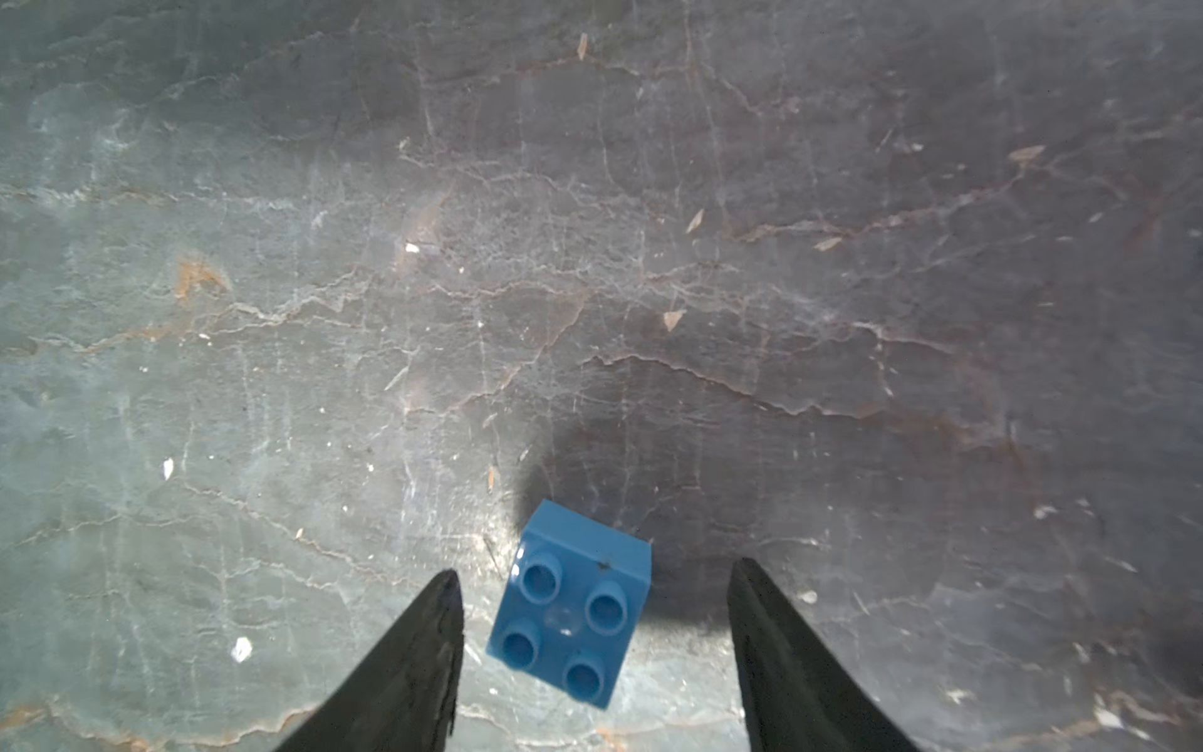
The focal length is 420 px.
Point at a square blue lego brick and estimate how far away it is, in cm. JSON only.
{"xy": [574, 599], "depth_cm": 9.3}
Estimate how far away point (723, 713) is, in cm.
11.6
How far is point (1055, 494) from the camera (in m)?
0.10
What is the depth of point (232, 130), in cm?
13.3
